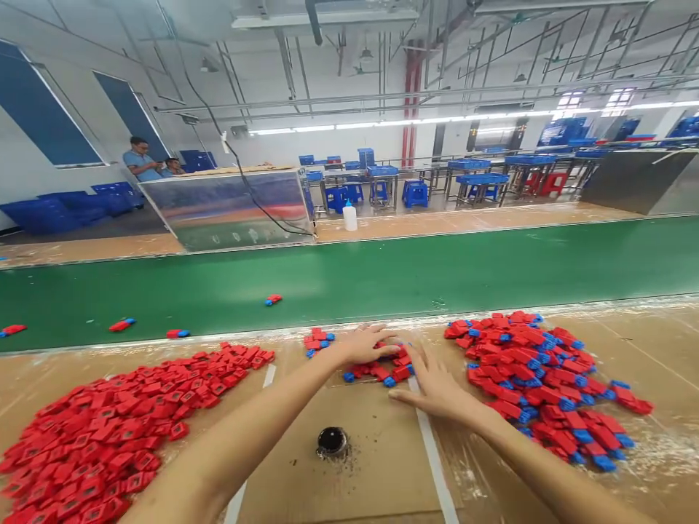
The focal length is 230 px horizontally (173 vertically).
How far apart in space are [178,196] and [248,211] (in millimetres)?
274

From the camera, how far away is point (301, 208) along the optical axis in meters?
0.995

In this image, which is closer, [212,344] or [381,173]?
[212,344]

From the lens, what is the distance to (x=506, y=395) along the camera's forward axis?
0.353 metres

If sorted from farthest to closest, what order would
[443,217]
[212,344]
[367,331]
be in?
1. [443,217]
2. [212,344]
3. [367,331]

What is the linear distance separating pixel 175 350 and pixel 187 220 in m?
0.772

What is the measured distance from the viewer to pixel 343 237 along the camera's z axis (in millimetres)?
1173

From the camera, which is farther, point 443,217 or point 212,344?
point 443,217

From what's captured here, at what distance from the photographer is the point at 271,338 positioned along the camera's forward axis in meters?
0.550

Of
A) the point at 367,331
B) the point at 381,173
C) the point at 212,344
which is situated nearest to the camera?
the point at 367,331

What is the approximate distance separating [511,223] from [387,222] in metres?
0.617

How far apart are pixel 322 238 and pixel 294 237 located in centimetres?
14.6

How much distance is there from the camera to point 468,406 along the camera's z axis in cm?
30.2

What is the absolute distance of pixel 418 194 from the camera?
4194 mm

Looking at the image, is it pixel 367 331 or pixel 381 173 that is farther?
pixel 381 173

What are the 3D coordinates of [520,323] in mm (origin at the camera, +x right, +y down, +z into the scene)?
(352, 167, 471)

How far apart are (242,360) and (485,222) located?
4.208 ft

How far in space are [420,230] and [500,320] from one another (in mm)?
740

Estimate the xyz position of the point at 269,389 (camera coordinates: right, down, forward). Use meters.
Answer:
(-0.103, 0.217, 0.292)

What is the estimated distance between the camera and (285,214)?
3.335 feet

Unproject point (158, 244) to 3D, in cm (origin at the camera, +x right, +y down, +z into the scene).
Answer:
(-110.6, -13.1, 135.1)

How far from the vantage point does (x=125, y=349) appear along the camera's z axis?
0.571 m

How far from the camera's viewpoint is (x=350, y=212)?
3.850 feet
